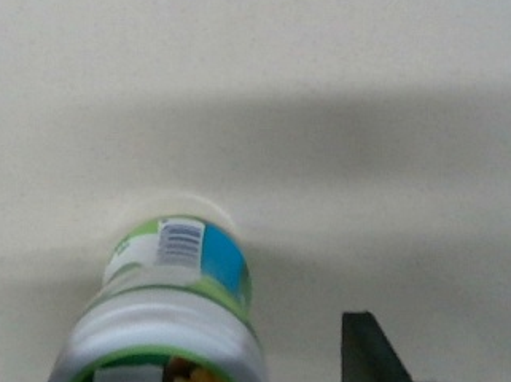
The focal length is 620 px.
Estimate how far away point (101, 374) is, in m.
0.14
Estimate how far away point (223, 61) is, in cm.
20.8
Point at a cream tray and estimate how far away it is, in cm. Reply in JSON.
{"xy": [401, 43], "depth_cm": 20.6}
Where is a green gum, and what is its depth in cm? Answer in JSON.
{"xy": [163, 362], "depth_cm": 13.5}
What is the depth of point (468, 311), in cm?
21.9
